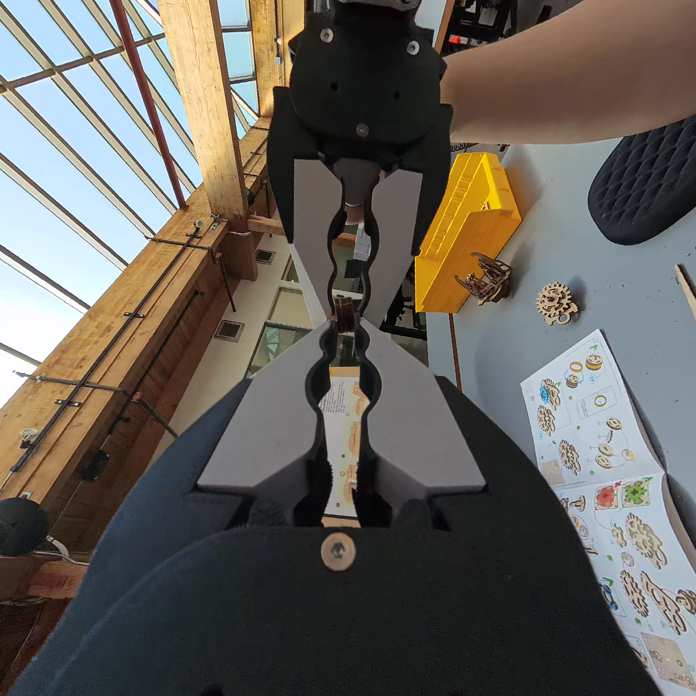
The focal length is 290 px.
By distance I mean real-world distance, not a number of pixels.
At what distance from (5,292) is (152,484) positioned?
15.089 feet

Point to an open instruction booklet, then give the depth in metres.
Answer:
(602, 471), 0.297 metres

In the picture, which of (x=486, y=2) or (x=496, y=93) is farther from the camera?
(x=486, y=2)

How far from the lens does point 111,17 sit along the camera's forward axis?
13.806 ft

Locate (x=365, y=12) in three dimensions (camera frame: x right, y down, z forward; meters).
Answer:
(0.008, -0.149, 0.130)

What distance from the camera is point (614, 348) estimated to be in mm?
310

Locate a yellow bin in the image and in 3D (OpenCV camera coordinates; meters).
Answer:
(463,240), at (0.217, -0.202, 0.550)

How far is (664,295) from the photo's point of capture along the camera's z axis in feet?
0.889

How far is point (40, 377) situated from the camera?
9.656 ft

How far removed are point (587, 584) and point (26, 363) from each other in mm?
4550

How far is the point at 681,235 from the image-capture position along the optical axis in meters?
0.265

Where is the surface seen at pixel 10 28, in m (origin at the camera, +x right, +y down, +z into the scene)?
(-3.784, -3.577, 3.272)

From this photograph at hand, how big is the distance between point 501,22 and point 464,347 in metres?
3.334

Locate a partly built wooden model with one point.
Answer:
(486,282)

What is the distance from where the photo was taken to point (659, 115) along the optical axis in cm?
20.6

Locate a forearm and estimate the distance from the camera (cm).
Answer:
[546, 98], 20.2 cm

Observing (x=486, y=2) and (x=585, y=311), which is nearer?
(x=585, y=311)

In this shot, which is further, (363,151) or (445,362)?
(445,362)

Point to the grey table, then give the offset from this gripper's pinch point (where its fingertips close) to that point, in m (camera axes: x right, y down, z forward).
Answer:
[580,250], offset (0.301, -0.111, 0.225)

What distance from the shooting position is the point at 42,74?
3.522 meters

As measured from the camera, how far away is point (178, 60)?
3393mm

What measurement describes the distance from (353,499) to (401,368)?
499 mm

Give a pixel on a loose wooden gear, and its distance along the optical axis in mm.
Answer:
[555,307], 378 mm
